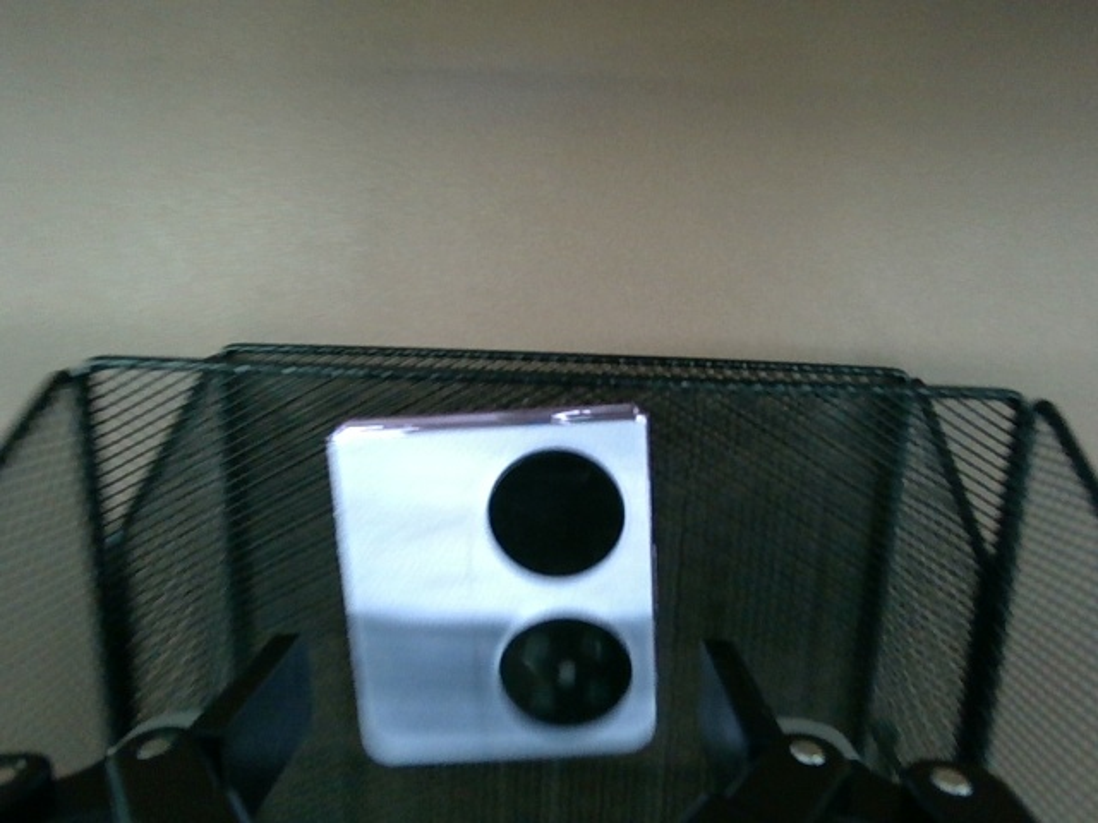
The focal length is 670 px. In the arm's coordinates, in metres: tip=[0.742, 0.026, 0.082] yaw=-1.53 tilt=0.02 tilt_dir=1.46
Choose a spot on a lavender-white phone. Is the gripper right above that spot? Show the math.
Lavender-white phone: pixel (494, 583)
Spot straight below the gripper: (509, 655)
Offset right in the picture: about -0.003 m
Offset up in the picture: about 0.021 m
Picture right, in the arm's axes = (cos(yaw), sin(yaw)) = (cos(-1.53), sin(-1.53)) = (0.041, -0.999)
Picture up, in the arm's axes = (-sin(yaw), cos(yaw)) = (0.999, 0.041)
Move = offset right * picture right + offset up * picture up = -0.003 * (0.041, -0.999) + 0.021 * (0.999, 0.041) = (0.021, 0.004) m
Goal = tip + move = (0.742, 0.026) + (0.021, 0.004) = (0.763, 0.030) m
Length of the move = sqrt(0.021^2 + 0.004^2) = 0.021 m
Lined up (within 0.02 m)? 0.021 >= 0.02, so no
